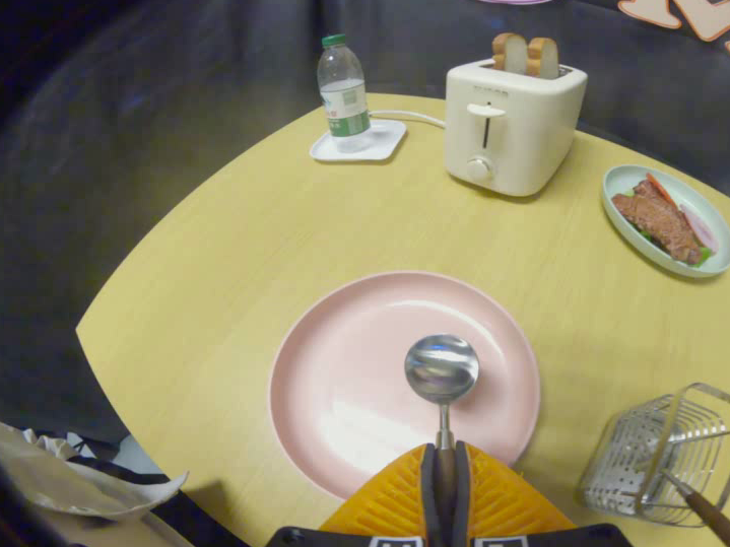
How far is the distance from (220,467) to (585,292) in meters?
0.40

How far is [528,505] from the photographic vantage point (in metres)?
0.07

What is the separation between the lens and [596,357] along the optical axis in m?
0.22

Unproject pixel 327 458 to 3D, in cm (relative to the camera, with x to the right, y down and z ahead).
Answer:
(-3.7, 15.6, 21.6)

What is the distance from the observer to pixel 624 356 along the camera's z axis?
8.34 inches

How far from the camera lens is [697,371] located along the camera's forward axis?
0.577 feet

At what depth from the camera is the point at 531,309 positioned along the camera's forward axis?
0.869ft

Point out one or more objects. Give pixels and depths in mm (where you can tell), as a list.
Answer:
- spoon (442, 371)
- fork (718, 522)
- wire cutlery holder (666, 452)
- table (218, 243): 424 mm
- bottle (342, 93): 396 mm
- pink plate (347, 365): 265 mm

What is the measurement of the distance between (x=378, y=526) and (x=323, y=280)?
0.923ft

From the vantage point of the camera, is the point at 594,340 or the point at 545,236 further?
the point at 545,236

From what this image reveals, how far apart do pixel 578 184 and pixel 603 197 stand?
0.192ft

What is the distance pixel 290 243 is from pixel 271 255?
2.7 cm

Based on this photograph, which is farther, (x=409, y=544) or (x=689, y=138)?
(x=689, y=138)

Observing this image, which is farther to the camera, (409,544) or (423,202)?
(423,202)

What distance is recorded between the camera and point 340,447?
0.22 m

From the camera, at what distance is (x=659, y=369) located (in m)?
0.19

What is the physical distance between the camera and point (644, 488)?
0.09m

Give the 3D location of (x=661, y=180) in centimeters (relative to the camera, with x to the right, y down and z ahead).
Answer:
(39.7, -17.8, 31.5)
